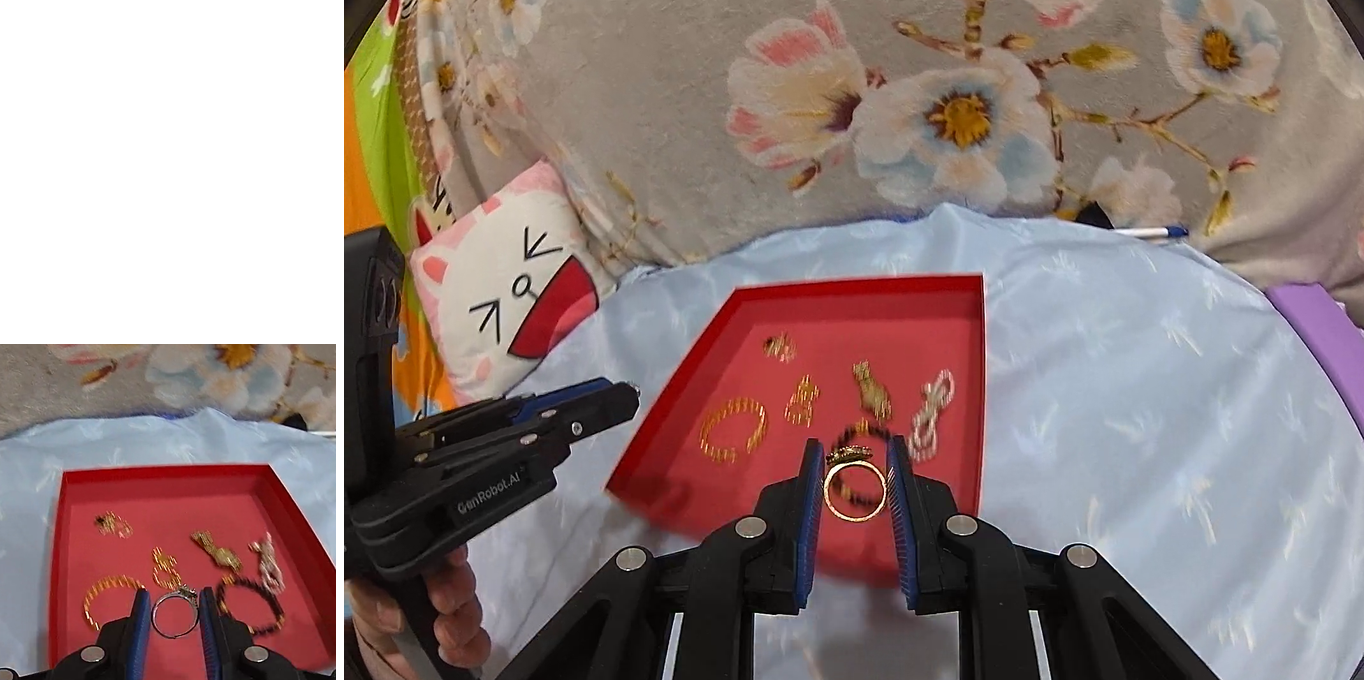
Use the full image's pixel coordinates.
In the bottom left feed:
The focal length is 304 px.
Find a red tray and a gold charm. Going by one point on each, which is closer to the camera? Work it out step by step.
Red tray: pixel (321, 572), depth ≈ 26.2 cm
Gold charm: pixel (218, 552), depth ≈ 30.2 cm
Compare the depths: 26.2 < 30.2
Answer: red tray
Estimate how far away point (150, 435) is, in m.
0.418
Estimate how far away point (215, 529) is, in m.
0.333
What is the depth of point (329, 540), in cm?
33.7
